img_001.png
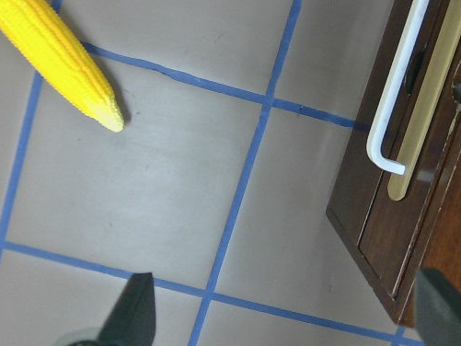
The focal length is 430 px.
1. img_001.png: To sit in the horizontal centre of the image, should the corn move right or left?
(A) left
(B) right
(B)
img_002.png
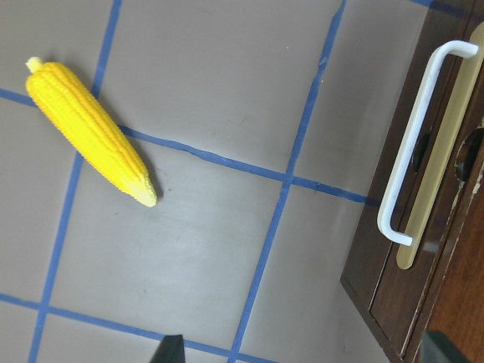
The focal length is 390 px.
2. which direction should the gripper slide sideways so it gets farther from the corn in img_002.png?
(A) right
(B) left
(A)
